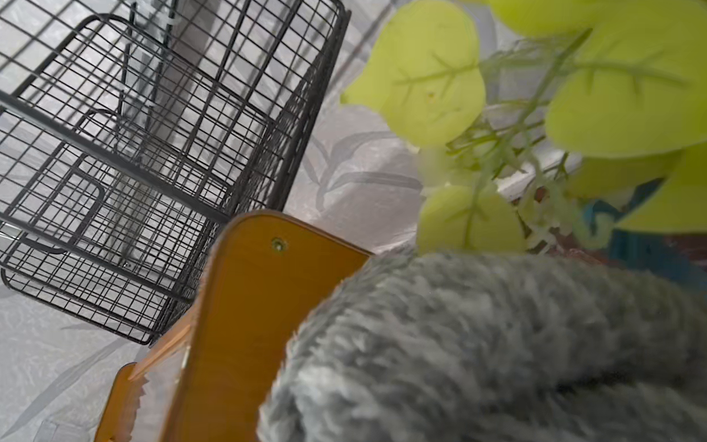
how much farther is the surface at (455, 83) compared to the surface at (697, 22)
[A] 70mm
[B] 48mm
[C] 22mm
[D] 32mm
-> [B]
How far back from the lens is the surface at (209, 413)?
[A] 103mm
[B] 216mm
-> [A]
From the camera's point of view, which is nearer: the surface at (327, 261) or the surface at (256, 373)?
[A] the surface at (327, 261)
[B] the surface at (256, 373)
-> [B]
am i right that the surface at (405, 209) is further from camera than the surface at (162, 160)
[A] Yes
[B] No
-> [A]
